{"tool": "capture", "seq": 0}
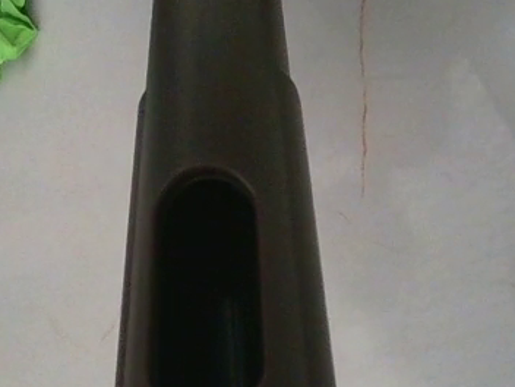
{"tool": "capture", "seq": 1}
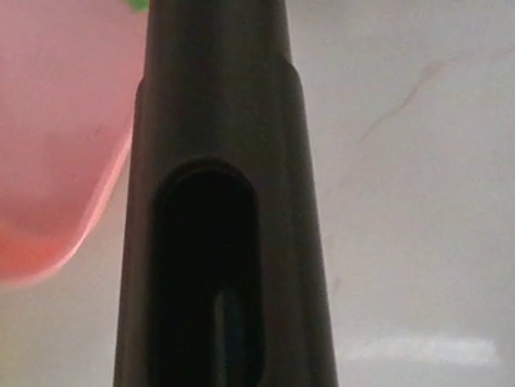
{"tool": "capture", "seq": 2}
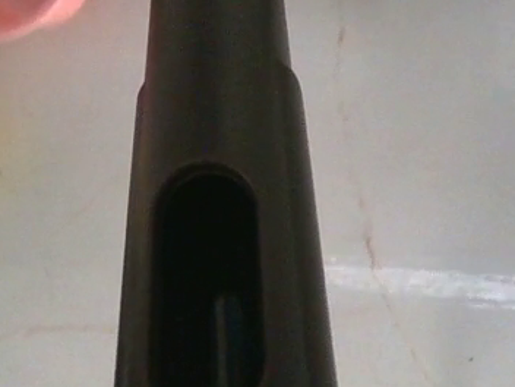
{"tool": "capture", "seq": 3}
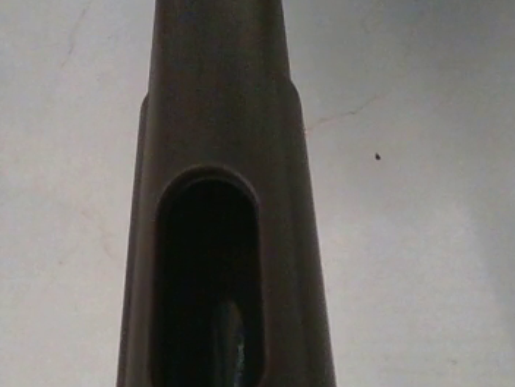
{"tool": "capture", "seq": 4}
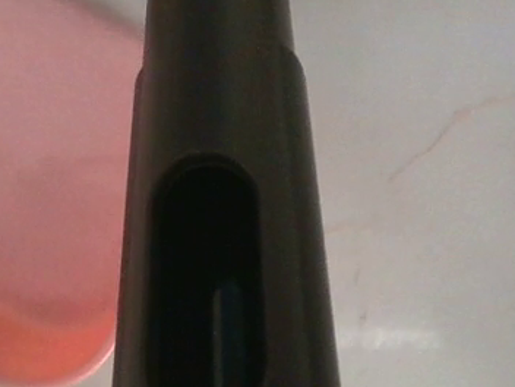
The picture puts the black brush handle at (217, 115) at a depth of 6.7 cm.
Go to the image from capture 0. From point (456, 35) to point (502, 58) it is 1.5 cm.
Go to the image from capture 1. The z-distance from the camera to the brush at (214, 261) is 6.3 cm.
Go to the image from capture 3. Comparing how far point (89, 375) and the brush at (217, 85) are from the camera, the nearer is the brush at (217, 85).
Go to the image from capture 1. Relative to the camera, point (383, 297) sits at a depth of 19.8 cm.
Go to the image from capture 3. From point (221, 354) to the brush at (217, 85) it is 3.2 cm.
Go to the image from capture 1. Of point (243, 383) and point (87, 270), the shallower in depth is point (243, 383).
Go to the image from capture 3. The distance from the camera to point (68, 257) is 27.2 cm.
